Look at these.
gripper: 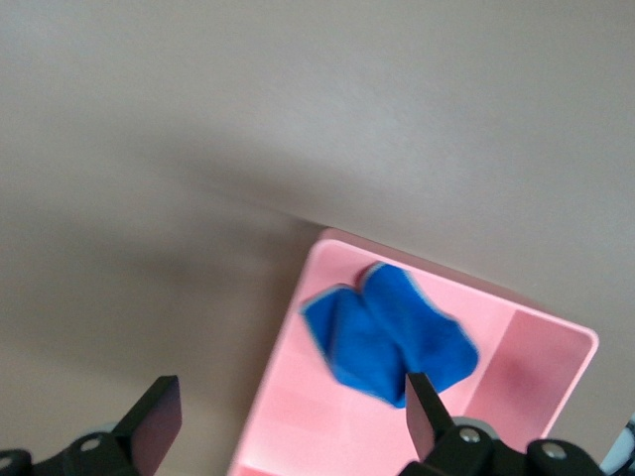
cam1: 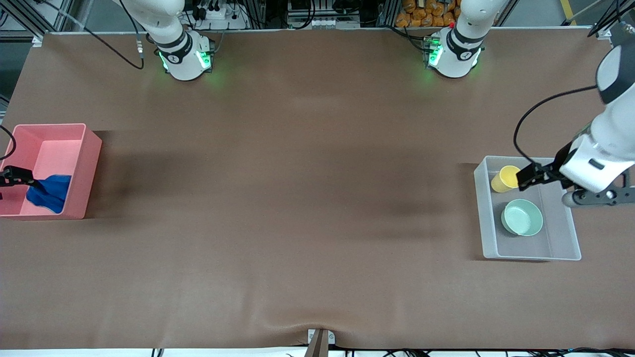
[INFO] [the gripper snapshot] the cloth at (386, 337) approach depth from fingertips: 18.8 centimetres
